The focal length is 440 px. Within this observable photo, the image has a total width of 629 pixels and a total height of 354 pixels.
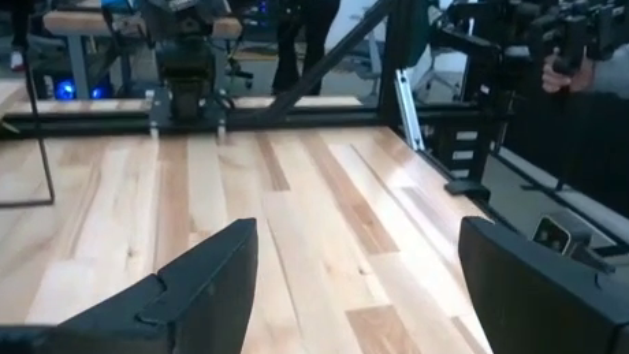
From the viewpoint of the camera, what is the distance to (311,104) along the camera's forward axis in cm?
86.8

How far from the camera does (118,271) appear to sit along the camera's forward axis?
43.0cm

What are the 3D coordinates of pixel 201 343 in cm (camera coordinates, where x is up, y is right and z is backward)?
(-2.6, -1.8, -7.1)

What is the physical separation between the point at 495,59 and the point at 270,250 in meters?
0.638

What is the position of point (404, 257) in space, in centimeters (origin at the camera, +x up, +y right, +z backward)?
(-8.6, 9.6, -47.7)

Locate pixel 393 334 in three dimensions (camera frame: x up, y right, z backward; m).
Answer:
(-0.134, 0.067, -0.380)

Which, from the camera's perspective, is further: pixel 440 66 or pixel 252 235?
pixel 440 66

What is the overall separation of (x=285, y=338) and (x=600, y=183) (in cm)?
250.1

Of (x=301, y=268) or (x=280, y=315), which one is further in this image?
(x=301, y=268)

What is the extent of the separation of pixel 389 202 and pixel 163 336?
53.8 centimetres

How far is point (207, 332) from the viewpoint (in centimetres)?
7.3

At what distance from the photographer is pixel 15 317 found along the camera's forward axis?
1.217ft

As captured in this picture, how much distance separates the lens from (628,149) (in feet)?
7.065

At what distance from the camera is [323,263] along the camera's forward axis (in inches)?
18.16

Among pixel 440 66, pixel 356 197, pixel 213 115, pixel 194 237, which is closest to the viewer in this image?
pixel 194 237

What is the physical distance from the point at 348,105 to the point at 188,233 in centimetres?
46.8

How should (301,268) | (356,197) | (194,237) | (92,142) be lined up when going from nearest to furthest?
(301,268), (194,237), (356,197), (92,142)

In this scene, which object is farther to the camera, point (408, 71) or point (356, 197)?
point (408, 71)

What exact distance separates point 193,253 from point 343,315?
0.334 meters

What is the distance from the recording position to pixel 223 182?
0.602 meters

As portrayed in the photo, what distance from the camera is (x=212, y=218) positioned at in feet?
1.718

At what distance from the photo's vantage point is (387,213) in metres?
0.557
